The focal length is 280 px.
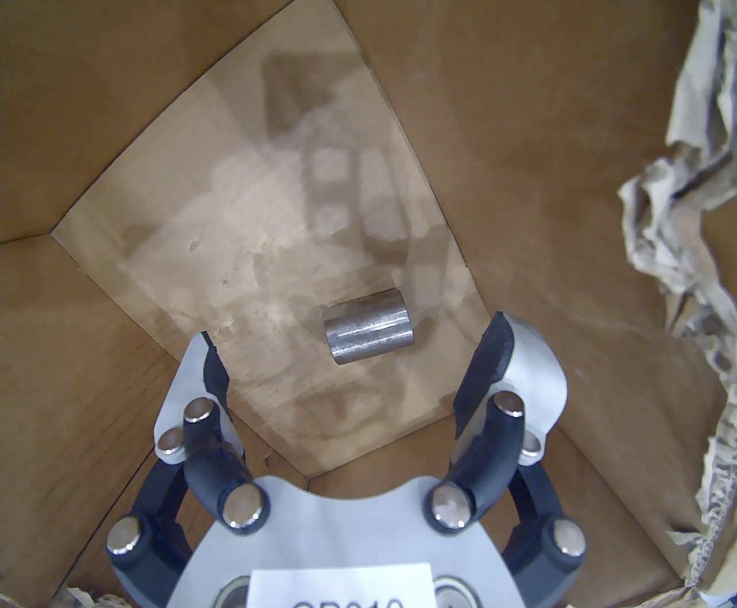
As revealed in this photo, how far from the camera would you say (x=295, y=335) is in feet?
0.708

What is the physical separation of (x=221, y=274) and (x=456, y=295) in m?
0.169

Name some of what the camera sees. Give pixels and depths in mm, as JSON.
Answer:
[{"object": "small metal cylinder", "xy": [369, 326], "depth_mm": 184}]

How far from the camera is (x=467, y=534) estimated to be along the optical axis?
0.212 ft

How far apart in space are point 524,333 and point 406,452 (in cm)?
20.0

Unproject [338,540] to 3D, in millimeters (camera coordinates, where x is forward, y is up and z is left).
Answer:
(62, -53, 5)

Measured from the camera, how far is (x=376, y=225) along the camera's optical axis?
18.5 centimetres

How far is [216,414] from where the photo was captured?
87 millimetres

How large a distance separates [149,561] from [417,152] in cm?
20.2

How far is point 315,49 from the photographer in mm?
147

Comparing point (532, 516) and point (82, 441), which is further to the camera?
point (82, 441)

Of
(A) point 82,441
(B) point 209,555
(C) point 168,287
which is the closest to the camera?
(B) point 209,555

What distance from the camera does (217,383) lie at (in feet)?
0.335

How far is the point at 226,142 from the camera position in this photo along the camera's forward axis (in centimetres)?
16.5

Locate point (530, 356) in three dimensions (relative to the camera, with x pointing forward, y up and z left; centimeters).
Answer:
(8.3, -1.5, -5.1)

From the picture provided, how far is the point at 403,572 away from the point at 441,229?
0.571ft

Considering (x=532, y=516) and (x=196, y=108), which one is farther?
(x=196, y=108)

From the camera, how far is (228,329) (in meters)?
0.212
